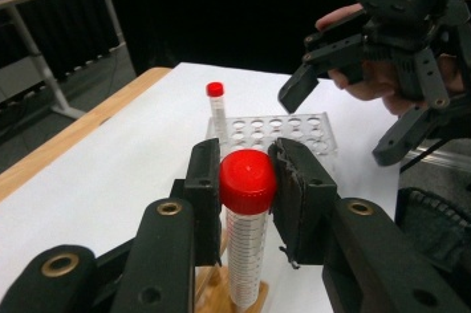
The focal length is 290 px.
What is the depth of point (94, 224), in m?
0.373
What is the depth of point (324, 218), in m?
0.075
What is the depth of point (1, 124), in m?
1.869
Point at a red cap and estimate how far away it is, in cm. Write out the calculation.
Location: (248, 183)
Edge pixels: (247, 150), (247, 214)
Size in pixels = 214 - 150 = 64 px
Physical size ≈ 2.0 cm
Depth = focal length · physical size / size in pixels = 290 · 2.0 / 64 = 9.1 cm
